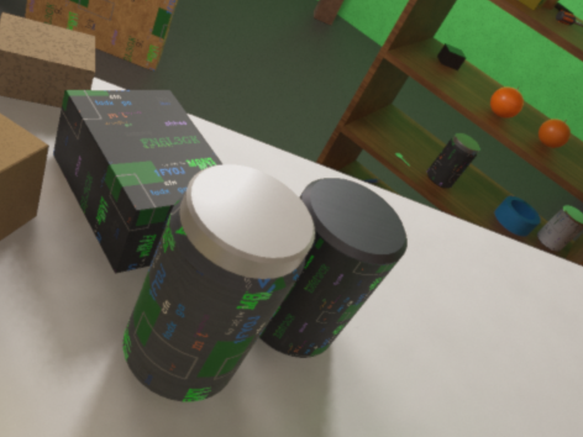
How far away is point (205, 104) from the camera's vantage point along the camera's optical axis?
231.3cm

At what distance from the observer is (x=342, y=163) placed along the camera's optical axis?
185.9 centimetres

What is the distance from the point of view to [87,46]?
1.596 feet

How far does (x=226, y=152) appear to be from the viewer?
1.758 ft

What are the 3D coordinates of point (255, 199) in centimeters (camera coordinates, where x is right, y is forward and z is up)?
(-1.9, 28.5, 1.0)

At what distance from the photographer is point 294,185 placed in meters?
0.543

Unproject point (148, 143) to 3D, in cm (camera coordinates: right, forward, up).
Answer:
(-10.1, 39.6, 5.2)

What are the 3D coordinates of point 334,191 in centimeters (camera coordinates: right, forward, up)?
(2.6, 36.0, 1.7)

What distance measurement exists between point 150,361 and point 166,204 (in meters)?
0.100

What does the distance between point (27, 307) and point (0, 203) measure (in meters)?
0.065

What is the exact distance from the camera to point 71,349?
0.330 meters

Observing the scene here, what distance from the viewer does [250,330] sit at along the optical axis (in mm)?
295

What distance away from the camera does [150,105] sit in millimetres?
429

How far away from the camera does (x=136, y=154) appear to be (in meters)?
0.382
